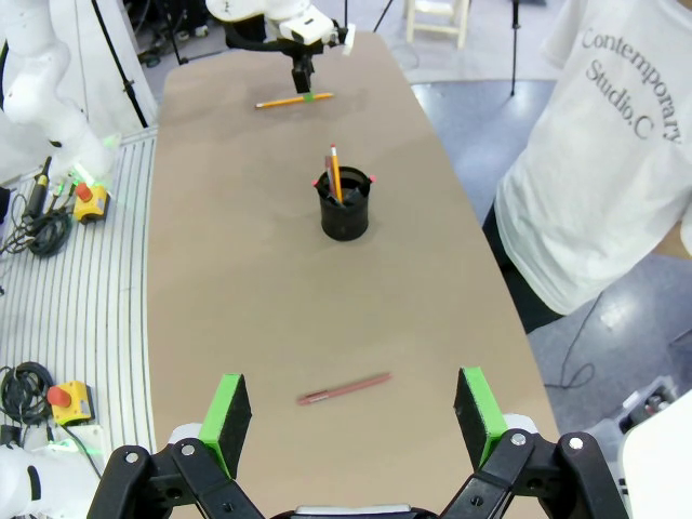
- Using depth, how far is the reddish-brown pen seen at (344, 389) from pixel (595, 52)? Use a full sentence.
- From the reddish-brown pen seen at (344, 389) to pixel (595, 52) it is 627mm.
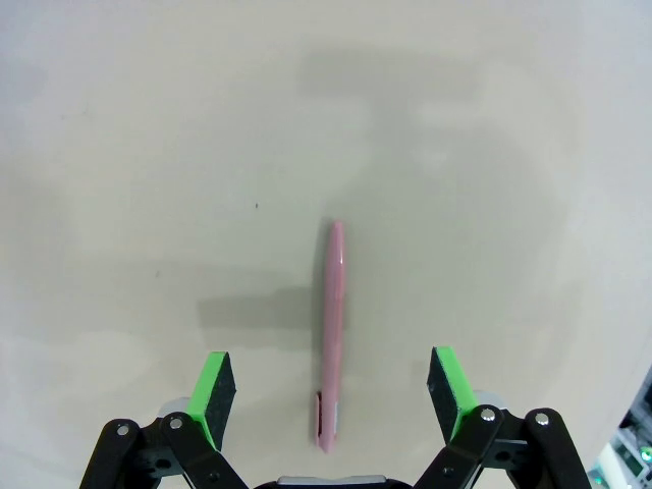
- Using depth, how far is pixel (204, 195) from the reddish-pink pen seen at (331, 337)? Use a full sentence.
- From pixel (204, 195) to the reddish-pink pen seen at (331, 337) it is 92mm.
